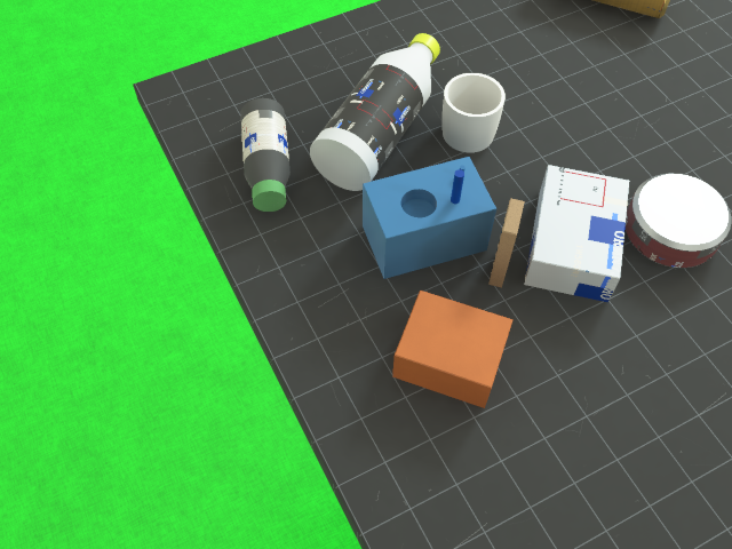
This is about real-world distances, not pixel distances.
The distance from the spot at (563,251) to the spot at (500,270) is 2.1 inches.
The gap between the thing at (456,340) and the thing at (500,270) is 2.0 inches.
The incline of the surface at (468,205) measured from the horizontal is 0 degrees.
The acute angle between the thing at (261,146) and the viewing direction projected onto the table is 8 degrees.
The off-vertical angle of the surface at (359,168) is 0 degrees.
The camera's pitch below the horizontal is 58 degrees.
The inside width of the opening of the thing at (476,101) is 2.0 inches.
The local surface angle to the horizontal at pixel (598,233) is 0 degrees.
